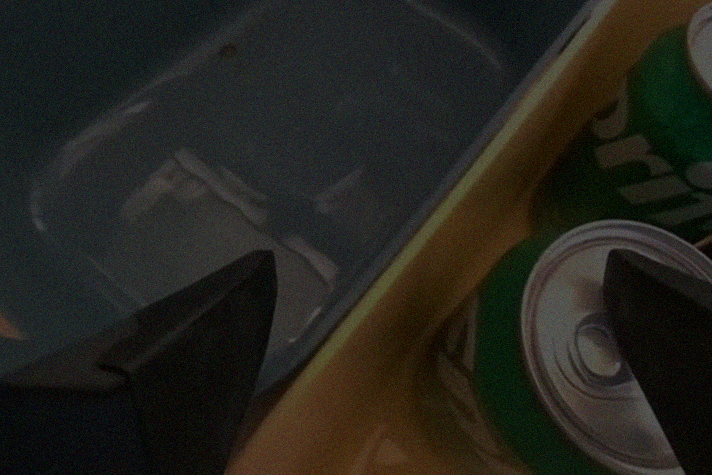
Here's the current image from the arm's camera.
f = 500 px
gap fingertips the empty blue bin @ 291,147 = 17.0 centimeters.
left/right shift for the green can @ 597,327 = Right 3.3 centimeters.
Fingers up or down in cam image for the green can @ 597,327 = Down.
